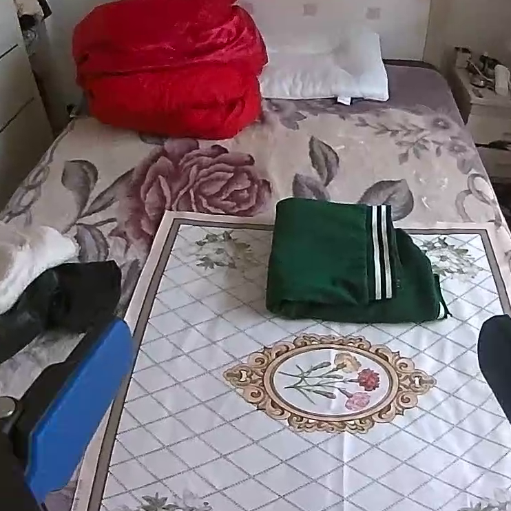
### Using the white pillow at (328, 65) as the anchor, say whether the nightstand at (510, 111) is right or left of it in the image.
right

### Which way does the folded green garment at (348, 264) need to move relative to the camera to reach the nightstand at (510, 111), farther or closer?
farther

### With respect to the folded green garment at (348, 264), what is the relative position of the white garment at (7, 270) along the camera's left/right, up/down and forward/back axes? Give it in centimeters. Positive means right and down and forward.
[-71.4, +1.2, -17.5]

